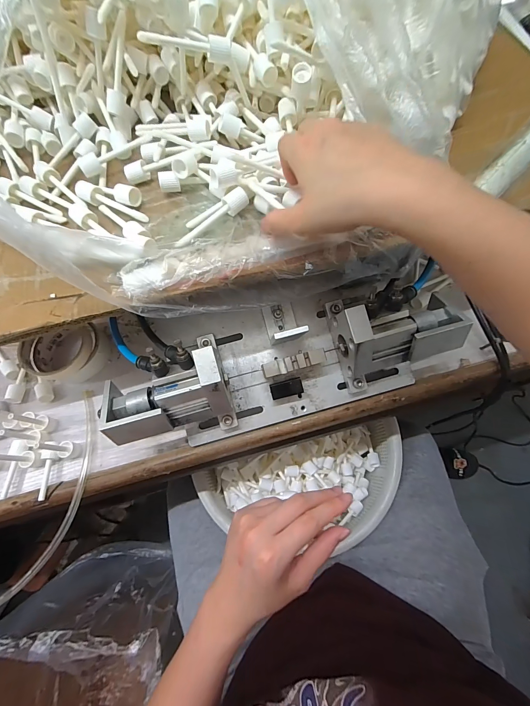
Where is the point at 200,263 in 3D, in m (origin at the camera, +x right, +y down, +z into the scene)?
(-0.057, -0.078, 0.263)

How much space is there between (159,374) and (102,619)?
1.770 feet

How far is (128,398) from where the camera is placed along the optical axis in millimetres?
308

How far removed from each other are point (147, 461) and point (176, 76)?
1.414 ft

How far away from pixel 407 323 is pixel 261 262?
162 mm

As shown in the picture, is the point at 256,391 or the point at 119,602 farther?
the point at 119,602

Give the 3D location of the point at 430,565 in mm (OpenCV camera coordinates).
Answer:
(224, 289, 408)

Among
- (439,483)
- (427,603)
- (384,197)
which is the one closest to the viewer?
(384,197)

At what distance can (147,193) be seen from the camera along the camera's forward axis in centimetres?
32.0

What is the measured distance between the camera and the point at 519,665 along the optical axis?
2.650ft

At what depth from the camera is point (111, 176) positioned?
1.123 ft

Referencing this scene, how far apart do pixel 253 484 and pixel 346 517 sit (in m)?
0.161

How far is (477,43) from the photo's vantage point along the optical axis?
305 mm

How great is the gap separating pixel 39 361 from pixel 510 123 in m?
0.611

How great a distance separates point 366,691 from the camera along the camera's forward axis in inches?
8.31

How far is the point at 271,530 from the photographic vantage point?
0.241 metres

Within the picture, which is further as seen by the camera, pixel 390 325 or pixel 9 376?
pixel 9 376

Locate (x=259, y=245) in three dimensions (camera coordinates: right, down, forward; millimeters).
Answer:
(-5, -93, 263)

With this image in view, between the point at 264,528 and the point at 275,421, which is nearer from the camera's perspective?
the point at 264,528

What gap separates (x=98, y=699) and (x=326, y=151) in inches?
45.71

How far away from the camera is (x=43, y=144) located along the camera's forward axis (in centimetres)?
34.2

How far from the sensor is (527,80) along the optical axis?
0.363 metres

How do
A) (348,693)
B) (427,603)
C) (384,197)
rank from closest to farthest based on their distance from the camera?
(384,197) → (348,693) → (427,603)
